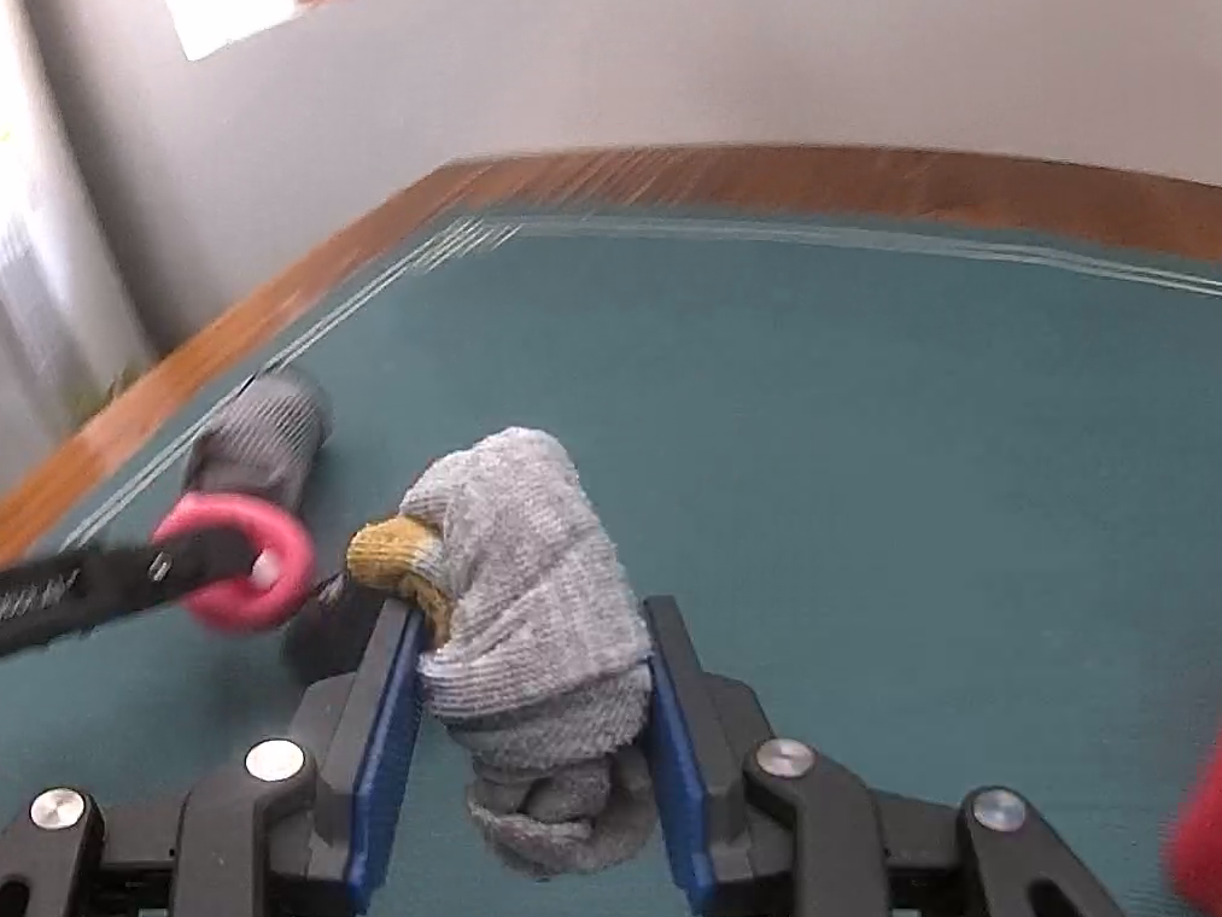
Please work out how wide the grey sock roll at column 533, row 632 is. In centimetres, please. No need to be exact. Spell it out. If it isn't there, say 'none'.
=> three centimetres
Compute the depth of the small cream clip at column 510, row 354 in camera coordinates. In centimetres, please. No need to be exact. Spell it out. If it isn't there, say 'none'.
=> none
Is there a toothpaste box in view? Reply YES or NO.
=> NO
